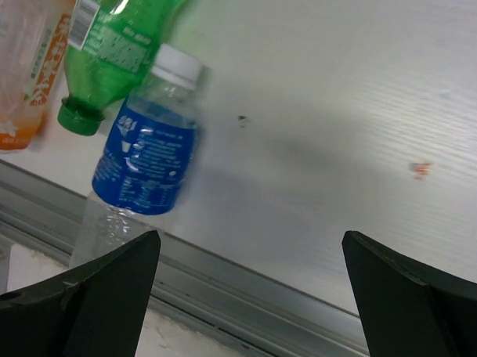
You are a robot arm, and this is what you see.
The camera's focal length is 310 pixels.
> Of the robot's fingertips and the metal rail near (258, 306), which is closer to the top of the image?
the robot's fingertips
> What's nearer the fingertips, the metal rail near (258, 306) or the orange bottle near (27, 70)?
the metal rail
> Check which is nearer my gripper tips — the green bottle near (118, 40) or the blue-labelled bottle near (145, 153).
the blue-labelled bottle
